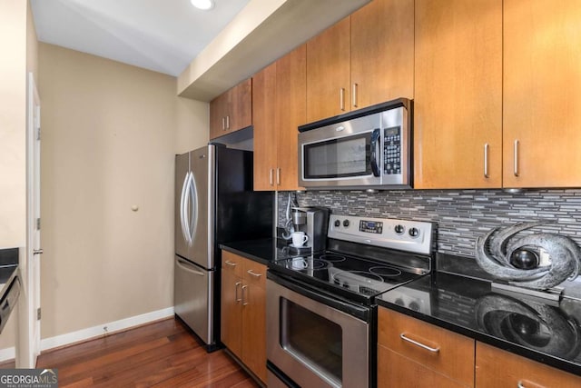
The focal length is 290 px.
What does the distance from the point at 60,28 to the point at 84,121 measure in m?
0.72

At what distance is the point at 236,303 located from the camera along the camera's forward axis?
2100 mm

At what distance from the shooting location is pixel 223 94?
114 inches

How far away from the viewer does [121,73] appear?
2.70m

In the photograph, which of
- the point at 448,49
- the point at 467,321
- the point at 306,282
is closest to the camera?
the point at 467,321

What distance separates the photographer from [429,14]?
127 cm

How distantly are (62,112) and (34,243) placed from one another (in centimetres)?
111

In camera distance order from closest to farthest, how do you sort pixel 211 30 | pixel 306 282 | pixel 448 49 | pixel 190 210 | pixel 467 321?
pixel 467 321 < pixel 448 49 < pixel 306 282 < pixel 211 30 < pixel 190 210

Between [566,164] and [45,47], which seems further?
[45,47]

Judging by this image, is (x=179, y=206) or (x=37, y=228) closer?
(x=37, y=228)

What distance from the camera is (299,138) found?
1892mm

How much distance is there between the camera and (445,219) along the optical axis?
155 centimetres

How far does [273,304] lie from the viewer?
5.46 ft

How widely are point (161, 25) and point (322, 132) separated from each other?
4.80 ft

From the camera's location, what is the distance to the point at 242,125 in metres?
2.53

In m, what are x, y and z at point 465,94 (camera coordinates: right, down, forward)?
(0.71, -0.40, 1.17)

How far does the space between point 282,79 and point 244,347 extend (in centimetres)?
193

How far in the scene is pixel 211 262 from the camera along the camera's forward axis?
2.32m

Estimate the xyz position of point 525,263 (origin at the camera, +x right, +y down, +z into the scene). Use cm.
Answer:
(96, 29, 117)

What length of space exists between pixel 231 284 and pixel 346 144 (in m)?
1.35

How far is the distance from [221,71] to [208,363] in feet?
7.64

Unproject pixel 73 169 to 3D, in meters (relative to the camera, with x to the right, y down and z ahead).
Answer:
(-1.88, -0.21, 2.48)
